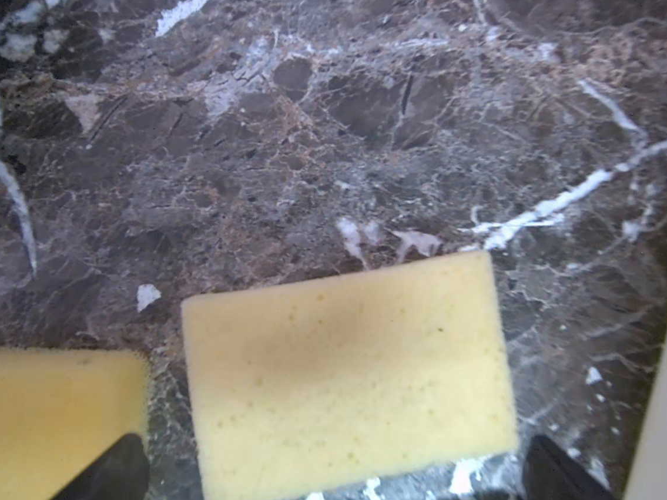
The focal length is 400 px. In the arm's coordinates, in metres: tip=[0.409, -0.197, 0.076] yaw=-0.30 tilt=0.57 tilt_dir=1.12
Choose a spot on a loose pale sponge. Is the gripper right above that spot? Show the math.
Loose pale sponge: pixel (349, 369)
Where the gripper would land: (321, 397)
Gap right in the picture ≈ 0.010 m
Gap up in the picture ≈ 0.009 m
Picture right, in the arm's axes = (cos(yaw), sin(yaw)) = (cos(-0.30), sin(-0.30)) = (0.955, -0.296)
Picture up, in the arm's axes = (-sin(yaw), cos(yaw)) = (0.296, 0.955)
Move = gap right × picture right + gap up × picture up = 0.010 × (0.955, -0.296) + 0.009 × (0.296, 0.955) = (0.012, 0.006) m
Target = tip + move = (0.409, -0.197) + (0.012, 0.006) = (0.421, -0.191) m
Length of the move = √(0.012² + 0.006²) = 0.013 m
Lined up (within 0.02 m)? 0.013 < 0.02, so yes
